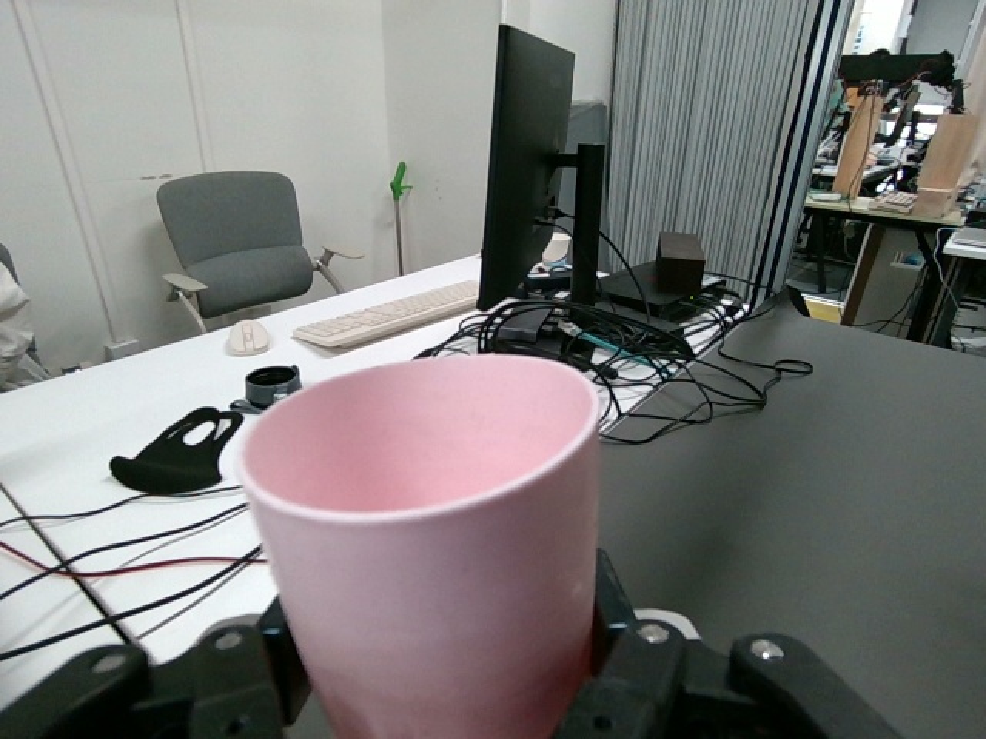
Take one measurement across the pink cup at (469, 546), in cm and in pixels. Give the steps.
Physical size ~ 5.6 cm
Edge pixels: (264, 546), (595, 546)
Size in the image = 595 - 264 = 331 px
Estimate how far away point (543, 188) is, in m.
0.911
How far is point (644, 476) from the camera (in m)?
0.684
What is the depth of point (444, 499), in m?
0.151
